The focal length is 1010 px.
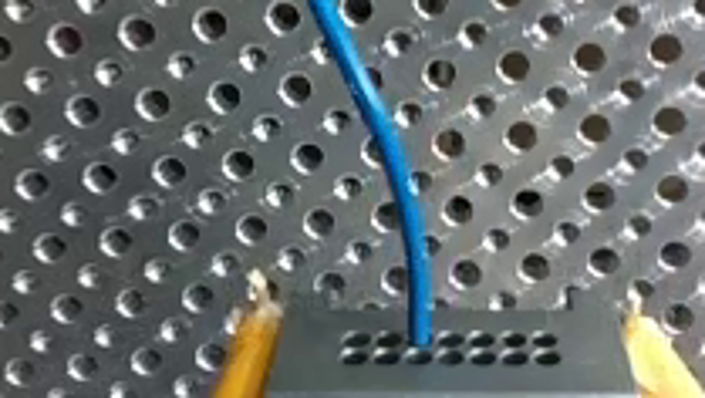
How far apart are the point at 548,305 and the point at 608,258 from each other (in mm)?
22

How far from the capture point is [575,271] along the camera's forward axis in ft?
0.95

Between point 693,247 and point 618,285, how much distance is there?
0.077 feet

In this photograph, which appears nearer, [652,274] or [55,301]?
[652,274]

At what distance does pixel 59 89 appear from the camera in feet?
0.95

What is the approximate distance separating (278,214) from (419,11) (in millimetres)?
72

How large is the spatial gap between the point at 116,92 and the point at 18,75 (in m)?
0.03

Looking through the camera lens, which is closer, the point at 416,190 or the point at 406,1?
the point at 406,1

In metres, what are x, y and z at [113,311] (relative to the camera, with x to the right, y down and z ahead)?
(-0.072, 0.034, 0.313)

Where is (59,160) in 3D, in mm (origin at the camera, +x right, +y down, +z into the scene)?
(-83, -11, 297)

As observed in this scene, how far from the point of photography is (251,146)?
0.29 m

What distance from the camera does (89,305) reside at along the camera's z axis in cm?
31.3

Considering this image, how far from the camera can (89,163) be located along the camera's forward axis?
0.30 m

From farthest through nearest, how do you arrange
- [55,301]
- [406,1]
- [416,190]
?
[55,301], [416,190], [406,1]

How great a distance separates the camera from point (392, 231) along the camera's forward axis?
29.2 centimetres

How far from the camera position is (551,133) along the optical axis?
27.5 cm

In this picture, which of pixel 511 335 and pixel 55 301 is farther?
pixel 55 301

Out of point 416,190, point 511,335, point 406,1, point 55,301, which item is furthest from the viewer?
point 55,301

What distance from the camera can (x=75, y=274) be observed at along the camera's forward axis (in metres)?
0.31

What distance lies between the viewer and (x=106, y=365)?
12.61 inches

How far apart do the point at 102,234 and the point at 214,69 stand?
0.06 metres

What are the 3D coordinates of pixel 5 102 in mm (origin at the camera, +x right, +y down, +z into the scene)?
(-96, -27, 293)

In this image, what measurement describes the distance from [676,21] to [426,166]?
0.08 m
